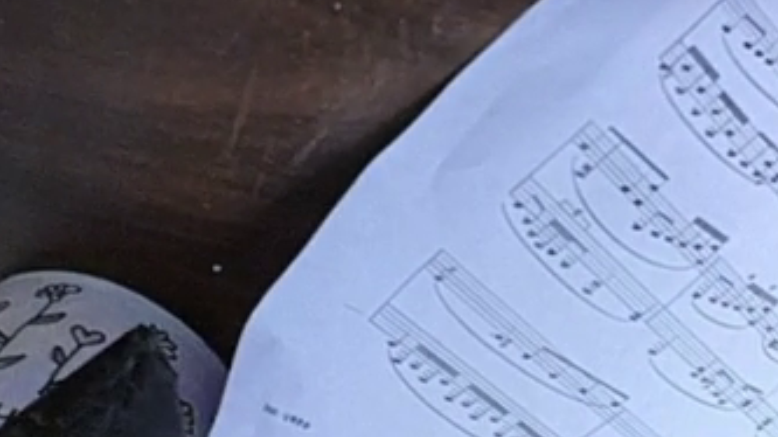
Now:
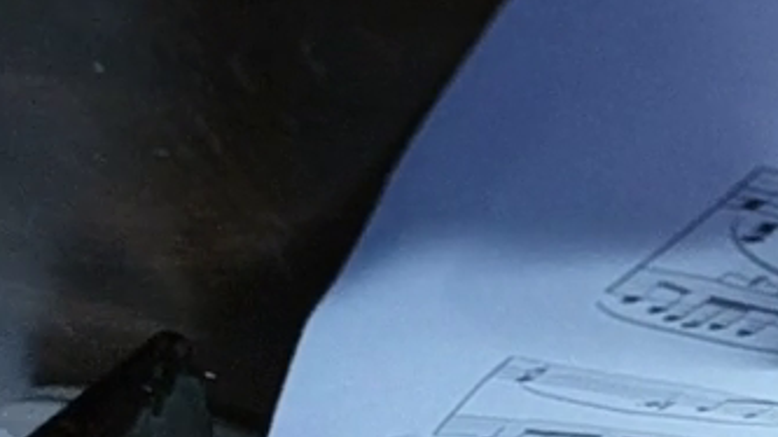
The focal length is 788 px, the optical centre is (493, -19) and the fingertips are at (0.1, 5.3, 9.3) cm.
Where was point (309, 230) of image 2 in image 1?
[362, 132]
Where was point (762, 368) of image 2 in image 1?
[569, 311]
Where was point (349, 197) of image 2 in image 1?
[399, 109]
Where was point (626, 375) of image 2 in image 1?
[494, 294]
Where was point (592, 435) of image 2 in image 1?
[453, 371]
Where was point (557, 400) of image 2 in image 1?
[447, 312]
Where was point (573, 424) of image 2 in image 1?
[447, 349]
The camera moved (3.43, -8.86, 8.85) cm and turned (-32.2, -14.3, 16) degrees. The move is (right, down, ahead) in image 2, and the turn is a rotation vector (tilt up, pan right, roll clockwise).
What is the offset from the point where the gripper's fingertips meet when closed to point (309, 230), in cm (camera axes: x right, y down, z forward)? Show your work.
Match in image 1: (362, 132)
Lens distortion: significant, but it mostly cancels in the depth
Corrected for the turn = (362, 132) rotated by (32.2, 14.3, -16) degrees = (545, -319)
Disparity in y = -319 − 230 = -549 px
Pixels from centre = -319 − (-19) = -300 px
Depth = (focal length × move down − pixels from centre × move ahead) ÷ disparity = (788 × (-8.86) − (-300) × 8.85) ÷ (-549) = (-6981.68 − (-2655)) ÷ (-549) = -4326.68 ÷ (-549) = 7.9 cm
Right of the camera = (x − centre x) × depth ÷ focal length = (309 − 493) × 7.9 ÷ 788 = -1.8 cm
Down from the camera = (y − centre y) × depth ÷ focal length = (230 − (-19)) × 7.9 ÷ 788 = 2.5 cm
Offset = (right, down, depth) − fingertips = (-1.8, 2.5, 7.9) − (0.1, 5.3, 9.3) = (-1.9, -2.8, -1.4) cm
Is that point where the fingertips would close? no
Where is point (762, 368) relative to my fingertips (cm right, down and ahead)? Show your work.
Match in image 1: (569, 311)
Lens distortion: significant, but it mostly cancels in the depth
Corrected for the turn = (569, 311) rotated by (32.2, 14.3, -16) degrees = (796, -204)
Disparity in y = -204 − 368 = -572 px
Pixels from centre = -204 − (-19) = -185 px
Depth = (focal length × move down − pixels from centre × move ahead) ÷ disparity = (788 × (-8.86) − (-185) × 8.85) ÷ (-572) = (-6981.68 − (-1637.25)) ÷ (-572) = -5344.43 ÷ (-572) = 9.3 cm
Right of the camera ≈ 3.6 cm
Down from the camera ≈ 5.2 cm
Offset = (right, down, depth) − fingertips = (3.6, 5.2, 9.3) − (0.1, 5.3, 9.3) = (3.5, -0.1, 0.0) cm
Is that point where the fingertips would close? maybe
